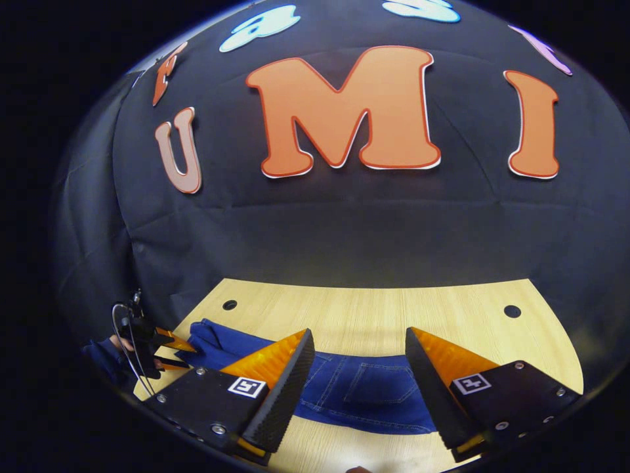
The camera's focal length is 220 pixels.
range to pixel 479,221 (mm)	367
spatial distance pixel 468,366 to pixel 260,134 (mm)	511
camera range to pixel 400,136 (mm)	322
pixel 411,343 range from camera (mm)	122
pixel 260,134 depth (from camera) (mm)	401
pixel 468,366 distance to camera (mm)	66
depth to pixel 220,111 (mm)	387
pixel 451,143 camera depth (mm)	294
